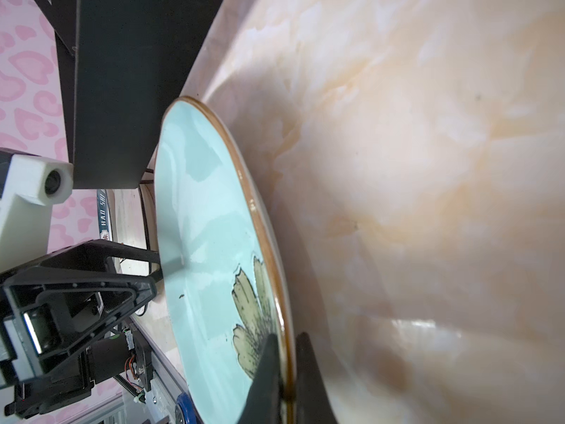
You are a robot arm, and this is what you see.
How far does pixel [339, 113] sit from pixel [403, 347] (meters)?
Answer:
Straight line: 0.083 meters.
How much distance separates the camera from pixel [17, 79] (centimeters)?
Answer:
58.6 centimeters or so.
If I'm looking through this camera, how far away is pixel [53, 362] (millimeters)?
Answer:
Approximately 159 millimeters.
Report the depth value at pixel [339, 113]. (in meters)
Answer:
Looks like 0.092 meters.
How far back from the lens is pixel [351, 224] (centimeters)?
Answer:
Roughly 9.3 centimeters from the viewpoint.
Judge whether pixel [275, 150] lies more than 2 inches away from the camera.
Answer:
Yes.
